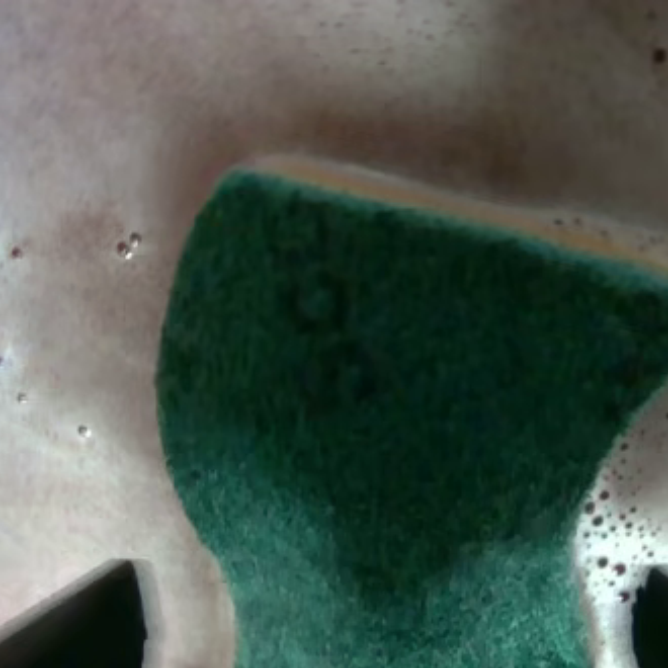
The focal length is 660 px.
My fingers need to get to the green scouring sponge seen at (426, 407). Left or right, up or down, forward or back, by how much each?
Options: 0.5 cm right / 3.1 cm down / 0.2 cm forward | 0.5 cm right / 3.1 cm up / 0.2 cm forward
0.5 cm right / 3.1 cm up / 0.2 cm forward
